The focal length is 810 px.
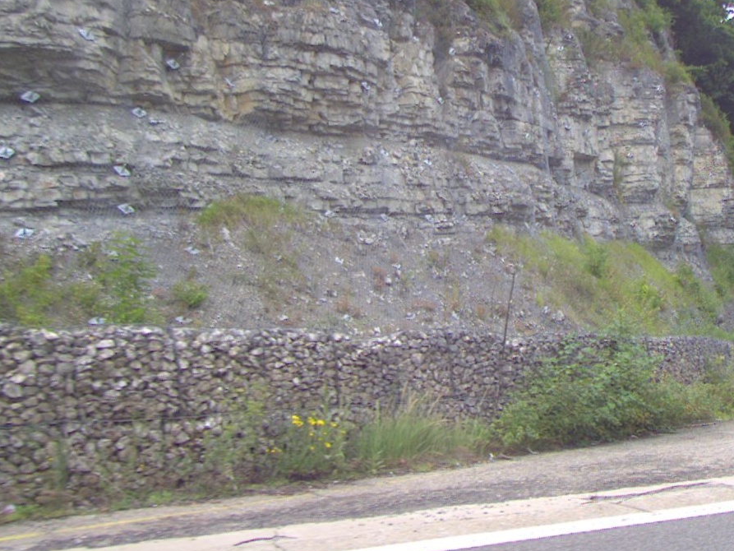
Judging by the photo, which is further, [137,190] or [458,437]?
[137,190]

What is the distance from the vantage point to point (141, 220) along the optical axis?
1629 cm

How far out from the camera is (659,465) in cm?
941

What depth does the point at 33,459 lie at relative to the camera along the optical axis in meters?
7.33

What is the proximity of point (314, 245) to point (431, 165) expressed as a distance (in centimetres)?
594

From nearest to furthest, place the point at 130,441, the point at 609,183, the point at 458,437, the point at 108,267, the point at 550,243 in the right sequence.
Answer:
1. the point at 130,441
2. the point at 458,437
3. the point at 108,267
4. the point at 550,243
5. the point at 609,183

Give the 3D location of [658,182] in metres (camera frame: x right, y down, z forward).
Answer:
(16.50, -5.08, 44.92)

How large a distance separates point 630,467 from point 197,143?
1192cm

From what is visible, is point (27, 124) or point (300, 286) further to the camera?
point (300, 286)

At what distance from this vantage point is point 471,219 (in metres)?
23.5

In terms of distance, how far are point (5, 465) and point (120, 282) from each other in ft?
22.2

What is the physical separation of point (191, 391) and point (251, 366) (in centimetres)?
79

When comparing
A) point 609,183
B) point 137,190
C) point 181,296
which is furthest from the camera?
point 609,183

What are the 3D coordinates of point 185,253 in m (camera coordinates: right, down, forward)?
(-3.50, -0.39, 16.09)

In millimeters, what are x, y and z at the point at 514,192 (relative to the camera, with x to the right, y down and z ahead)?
(4681, -2484, 25284)

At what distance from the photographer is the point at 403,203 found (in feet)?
71.8

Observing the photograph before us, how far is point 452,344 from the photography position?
11192 millimetres

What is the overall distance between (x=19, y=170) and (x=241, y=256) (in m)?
4.25

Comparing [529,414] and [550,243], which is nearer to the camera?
[529,414]

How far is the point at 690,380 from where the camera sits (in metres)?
14.6

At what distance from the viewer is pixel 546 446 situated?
11.3 metres

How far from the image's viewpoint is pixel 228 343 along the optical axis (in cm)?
884

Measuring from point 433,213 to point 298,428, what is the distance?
14423 millimetres
